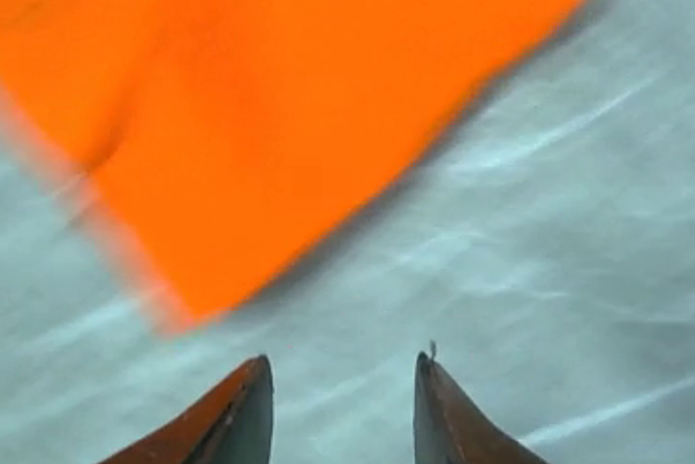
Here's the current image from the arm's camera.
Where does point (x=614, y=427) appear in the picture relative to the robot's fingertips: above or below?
below
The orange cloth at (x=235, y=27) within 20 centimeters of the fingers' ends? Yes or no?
yes
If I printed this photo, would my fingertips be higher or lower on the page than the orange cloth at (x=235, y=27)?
lower
